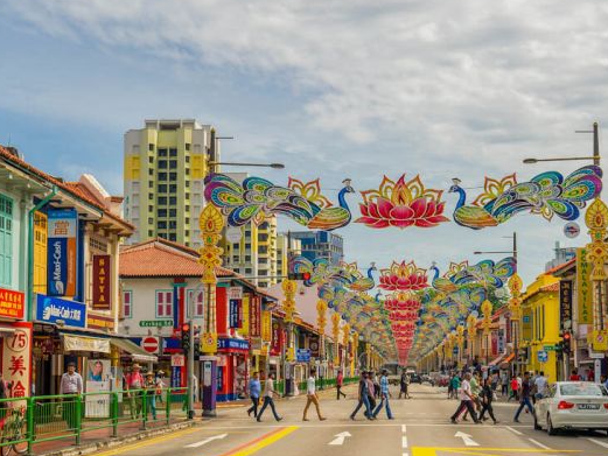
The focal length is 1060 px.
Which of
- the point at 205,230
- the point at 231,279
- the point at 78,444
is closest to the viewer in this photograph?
the point at 78,444

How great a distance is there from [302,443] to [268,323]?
165ft

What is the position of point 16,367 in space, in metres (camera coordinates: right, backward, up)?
(-8.11, -30.93, -3.98)

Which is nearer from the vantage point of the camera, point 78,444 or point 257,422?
point 78,444

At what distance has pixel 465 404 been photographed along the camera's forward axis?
3448cm

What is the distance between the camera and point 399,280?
2401 inches

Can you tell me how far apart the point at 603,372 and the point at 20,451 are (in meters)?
35.7

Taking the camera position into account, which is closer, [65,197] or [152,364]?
[65,197]

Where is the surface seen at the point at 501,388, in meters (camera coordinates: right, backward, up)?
(13.22, -70.17, -10.82)

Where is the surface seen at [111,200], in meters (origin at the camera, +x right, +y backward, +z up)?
(-8.54, -48.27, 1.25)

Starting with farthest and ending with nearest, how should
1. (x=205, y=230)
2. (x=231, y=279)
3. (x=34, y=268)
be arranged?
1. (x=231, y=279)
2. (x=205, y=230)
3. (x=34, y=268)

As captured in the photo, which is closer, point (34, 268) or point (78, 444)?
point (78, 444)

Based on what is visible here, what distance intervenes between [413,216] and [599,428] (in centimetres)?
1115

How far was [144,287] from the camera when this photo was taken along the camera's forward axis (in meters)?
57.4

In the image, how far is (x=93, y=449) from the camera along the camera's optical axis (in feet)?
80.3

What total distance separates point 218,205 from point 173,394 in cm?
716

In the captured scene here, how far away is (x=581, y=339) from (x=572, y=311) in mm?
3474

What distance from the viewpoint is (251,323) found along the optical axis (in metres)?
68.4

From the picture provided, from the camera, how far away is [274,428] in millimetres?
32357

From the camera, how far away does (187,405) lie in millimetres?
38373

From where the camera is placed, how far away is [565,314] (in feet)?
182

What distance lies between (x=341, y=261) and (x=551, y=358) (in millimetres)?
21403

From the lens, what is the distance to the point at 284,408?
48.7 metres
